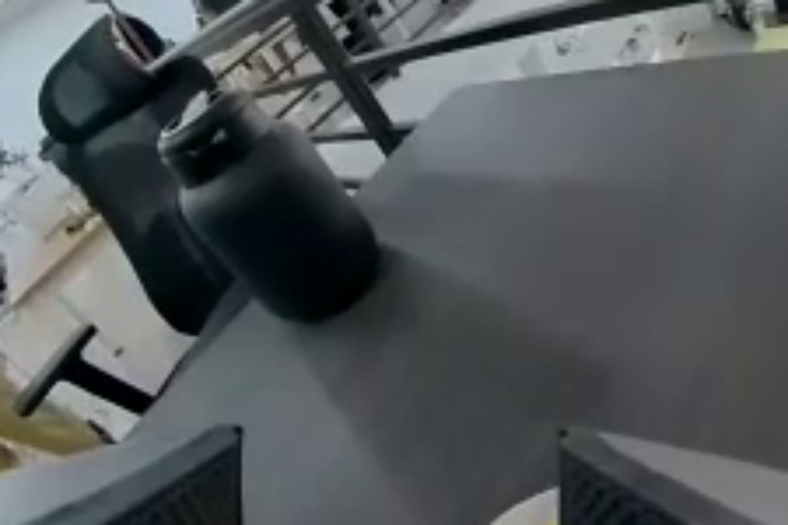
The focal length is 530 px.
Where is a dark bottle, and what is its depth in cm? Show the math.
Location: (267, 215)
Endpoints: (182, 115), (355, 298)
Span in the image = sqrt((355 - 182)^2 + (298 - 115)^2) = 252 px
Real span ≈ 21.9 cm
Depth = focal length * real span / span in the image = 530 * 21.9 / 252 = 46.1 cm
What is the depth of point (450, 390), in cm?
34.5
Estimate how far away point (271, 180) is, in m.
0.426
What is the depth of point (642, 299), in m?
0.317
